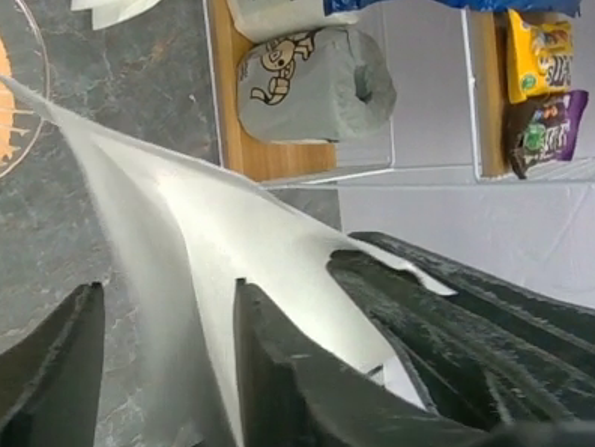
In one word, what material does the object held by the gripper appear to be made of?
Paper
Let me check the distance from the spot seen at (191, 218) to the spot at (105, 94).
about 41.1 cm
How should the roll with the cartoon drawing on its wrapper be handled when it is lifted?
It should be grasped gently around its sides so that the soft roll is not crushed and its wrapping is not torn.
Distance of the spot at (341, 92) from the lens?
about 58.5 cm
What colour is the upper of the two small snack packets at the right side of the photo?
The upper snack packet is yellow.
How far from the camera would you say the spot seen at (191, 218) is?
about 14.8 cm
